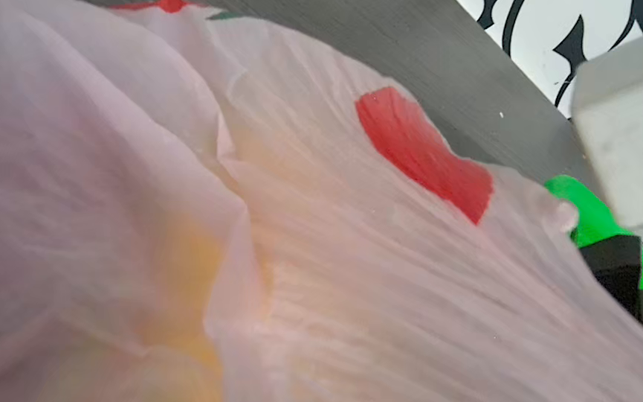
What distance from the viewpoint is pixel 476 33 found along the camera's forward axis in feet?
1.92

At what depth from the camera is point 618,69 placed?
0.10 meters

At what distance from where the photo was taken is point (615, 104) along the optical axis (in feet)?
0.30

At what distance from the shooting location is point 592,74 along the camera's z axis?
99 millimetres

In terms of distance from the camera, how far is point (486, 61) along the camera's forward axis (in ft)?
1.93

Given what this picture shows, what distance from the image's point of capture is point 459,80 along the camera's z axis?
51.7cm

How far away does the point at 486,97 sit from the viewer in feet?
1.83
